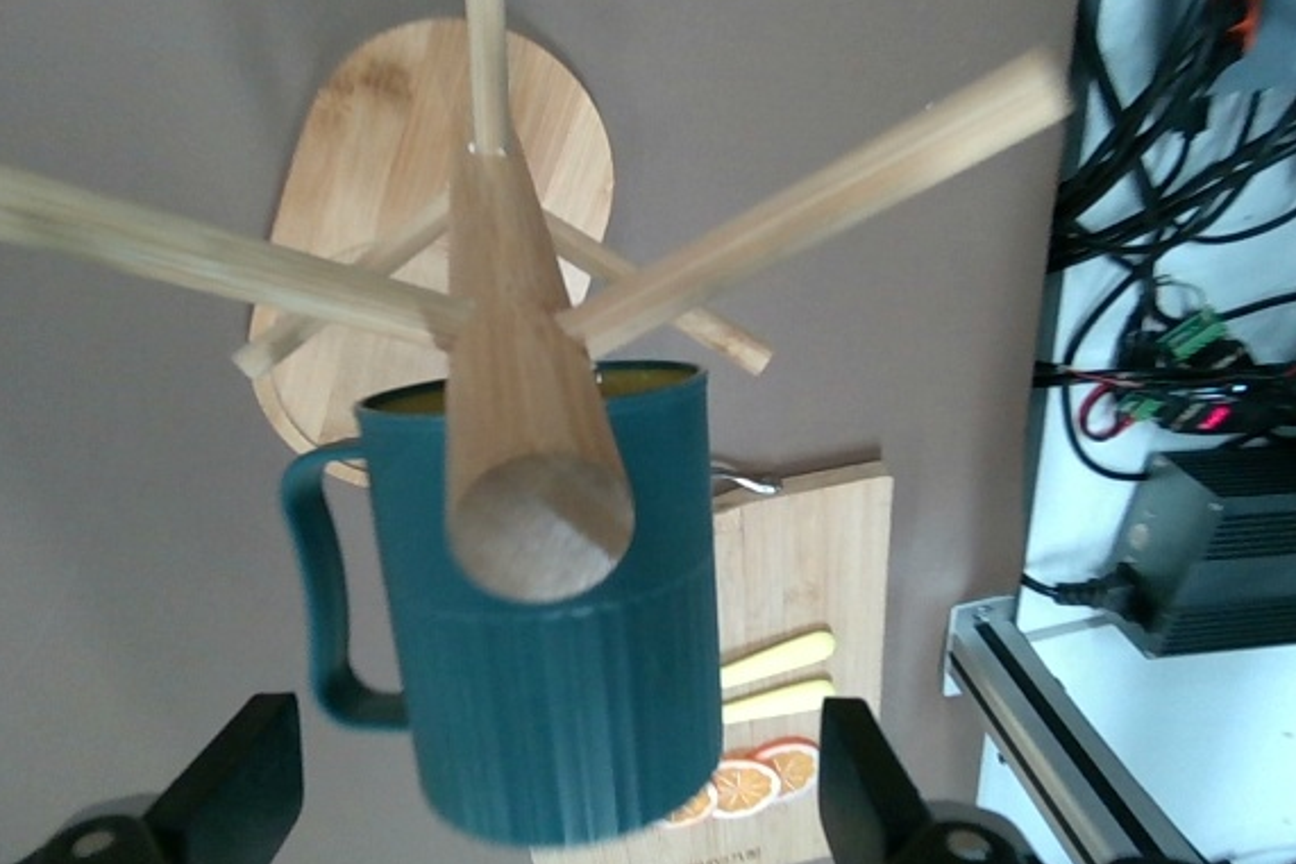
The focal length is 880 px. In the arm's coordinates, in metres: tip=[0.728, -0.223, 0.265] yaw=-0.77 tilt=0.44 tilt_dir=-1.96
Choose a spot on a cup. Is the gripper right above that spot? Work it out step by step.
Cup: at (559, 717)
Where the gripper would land: (559, 743)
Offset right in the image: about 0.001 m
Offset up in the image: about 0.006 m
Image right, in the arm's axes = (cos(yaw), sin(yaw)) = (cos(-0.77), sin(-0.77)) = (0.718, -0.696)
Image up, in the arm's axes = (-sin(yaw), cos(yaw)) = (0.696, 0.718)
Move = offset right * image right + offset up * image up = 0.001 * (0.718, -0.696) + 0.006 * (0.696, 0.718) = (0.005, 0.004) m
Target = tip + move = (0.728, -0.223) + (0.005, 0.004) = (0.733, -0.219) m
Distance to move = sqrt(0.005^2 + 0.004^2) = 0.006 m
Lined up (within 0.02 m)? 0.006 < 0.02, so yes
